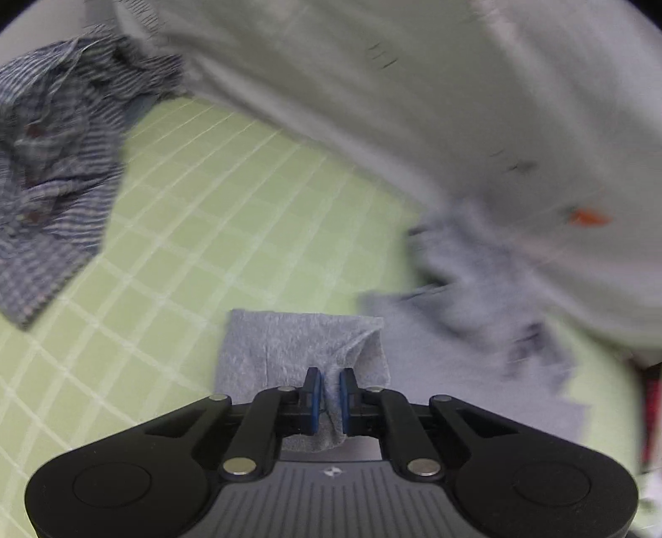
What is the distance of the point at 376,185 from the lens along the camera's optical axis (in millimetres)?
394

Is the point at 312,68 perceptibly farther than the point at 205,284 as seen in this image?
Yes

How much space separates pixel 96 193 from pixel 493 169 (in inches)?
17.15

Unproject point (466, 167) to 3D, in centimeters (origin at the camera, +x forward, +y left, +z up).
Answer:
(34.8, -16.7, 12.9)

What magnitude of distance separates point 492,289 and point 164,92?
490mm

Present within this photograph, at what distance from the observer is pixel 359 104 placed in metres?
0.34

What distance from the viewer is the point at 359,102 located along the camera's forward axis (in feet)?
1.12

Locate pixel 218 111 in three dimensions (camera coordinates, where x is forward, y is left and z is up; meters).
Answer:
(0.380, 0.158, 0.227)

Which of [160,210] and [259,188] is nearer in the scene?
[160,210]

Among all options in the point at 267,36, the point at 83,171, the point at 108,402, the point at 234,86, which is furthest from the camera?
the point at 234,86

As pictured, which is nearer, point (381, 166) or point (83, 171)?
point (83, 171)

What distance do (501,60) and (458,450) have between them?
331mm

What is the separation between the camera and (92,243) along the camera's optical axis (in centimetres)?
21.1

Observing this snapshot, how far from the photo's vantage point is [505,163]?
1.032ft

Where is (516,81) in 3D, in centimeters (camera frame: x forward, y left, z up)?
(23.1, -18.4, 19.5)

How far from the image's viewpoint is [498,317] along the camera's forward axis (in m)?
0.25

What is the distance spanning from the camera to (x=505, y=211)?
0.36 meters

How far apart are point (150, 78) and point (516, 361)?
59.5cm

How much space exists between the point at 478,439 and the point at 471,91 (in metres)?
0.33

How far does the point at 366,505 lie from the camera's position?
0.04 m

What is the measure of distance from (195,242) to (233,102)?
25.4 centimetres

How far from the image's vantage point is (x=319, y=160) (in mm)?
383

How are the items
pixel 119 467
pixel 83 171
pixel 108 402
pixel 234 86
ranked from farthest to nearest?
pixel 234 86
pixel 83 171
pixel 108 402
pixel 119 467
